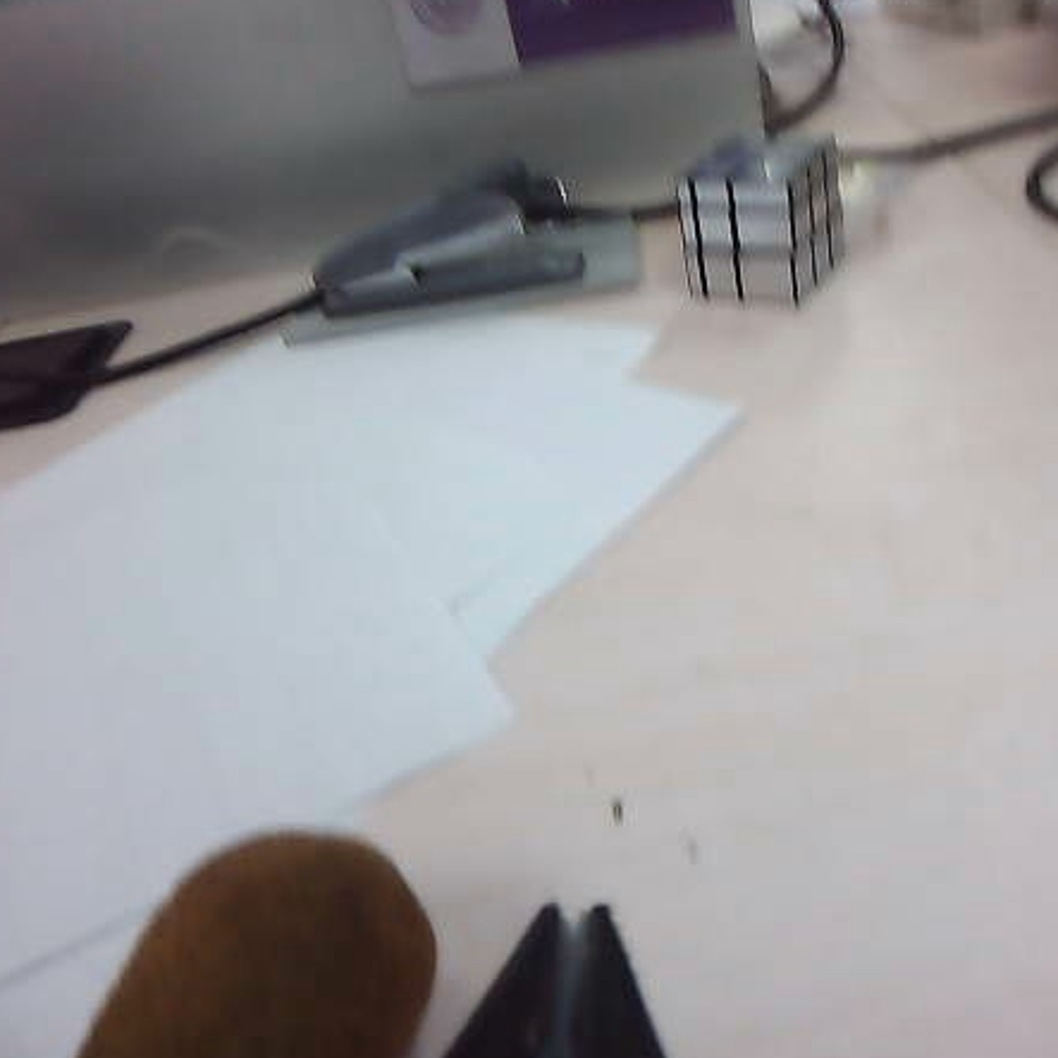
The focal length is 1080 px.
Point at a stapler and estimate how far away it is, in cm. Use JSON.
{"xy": [493, 244], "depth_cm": 55.3}
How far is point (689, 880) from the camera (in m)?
0.26
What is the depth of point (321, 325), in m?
0.56
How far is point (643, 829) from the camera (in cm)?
27.0
